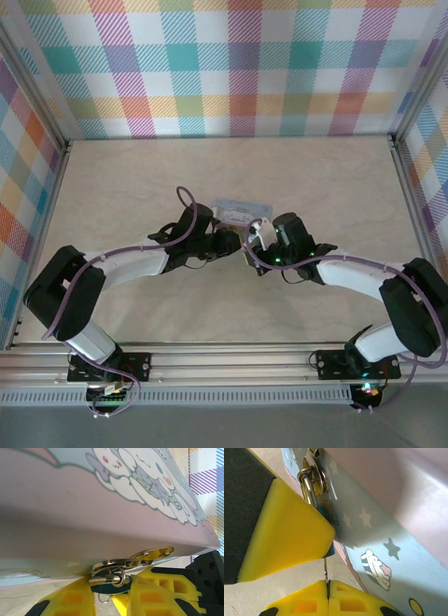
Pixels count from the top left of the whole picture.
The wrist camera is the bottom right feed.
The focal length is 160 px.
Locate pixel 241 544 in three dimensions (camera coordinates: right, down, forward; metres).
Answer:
(-0.028, 0.004, 0.047)

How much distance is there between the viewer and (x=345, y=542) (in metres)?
0.087

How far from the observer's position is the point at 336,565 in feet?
0.556

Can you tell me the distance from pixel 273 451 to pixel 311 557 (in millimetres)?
255

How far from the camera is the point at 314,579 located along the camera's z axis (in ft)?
0.563

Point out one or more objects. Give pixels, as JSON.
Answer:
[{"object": "key", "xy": [325, 569]}]

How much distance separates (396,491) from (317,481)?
1.97 inches

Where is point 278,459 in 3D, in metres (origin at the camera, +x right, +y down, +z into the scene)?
(-0.091, -0.115, 0.248)

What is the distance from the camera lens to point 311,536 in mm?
63

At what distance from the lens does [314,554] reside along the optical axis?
0.234ft

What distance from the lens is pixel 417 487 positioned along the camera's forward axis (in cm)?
3.7

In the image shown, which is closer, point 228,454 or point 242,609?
point 228,454

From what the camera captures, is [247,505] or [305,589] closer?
[247,505]

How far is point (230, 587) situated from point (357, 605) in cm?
19.5

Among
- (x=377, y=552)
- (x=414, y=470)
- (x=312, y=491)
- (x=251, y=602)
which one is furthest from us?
(x=251, y=602)

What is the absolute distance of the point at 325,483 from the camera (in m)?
0.078

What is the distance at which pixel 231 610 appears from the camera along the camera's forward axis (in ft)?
0.620

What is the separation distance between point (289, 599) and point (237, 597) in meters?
0.165
